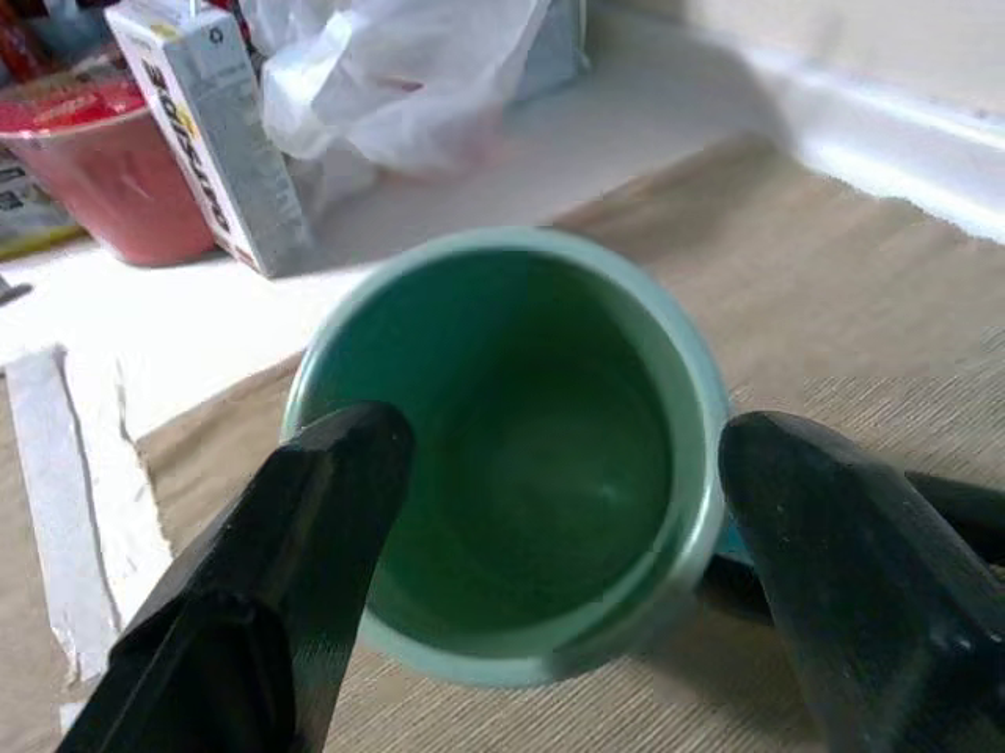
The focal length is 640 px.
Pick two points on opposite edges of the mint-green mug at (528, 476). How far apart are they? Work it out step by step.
Physical size: about 8.3 cm
Edges: (435, 240), (602, 661)
Size in the image = sqrt((602 - 435)^2 + (661 - 240)^2) = 453 px
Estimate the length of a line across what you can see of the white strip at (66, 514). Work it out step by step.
Physical size: about 2.2 cm
Edges: (33, 521), (90, 510)
Size in the image = sqrt((90 - 33)^2 + (521 - 510)^2) = 58 px
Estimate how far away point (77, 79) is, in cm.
31.7
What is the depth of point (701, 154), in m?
0.333
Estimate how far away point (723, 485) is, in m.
0.103
